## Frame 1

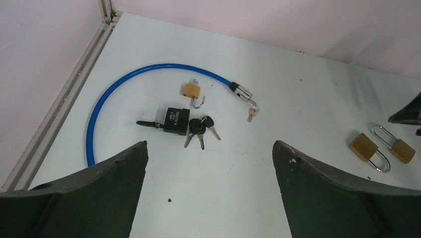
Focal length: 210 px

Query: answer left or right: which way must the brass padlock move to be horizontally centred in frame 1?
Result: left
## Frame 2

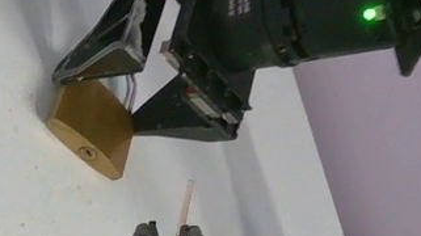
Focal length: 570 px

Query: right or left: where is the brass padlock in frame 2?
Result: left
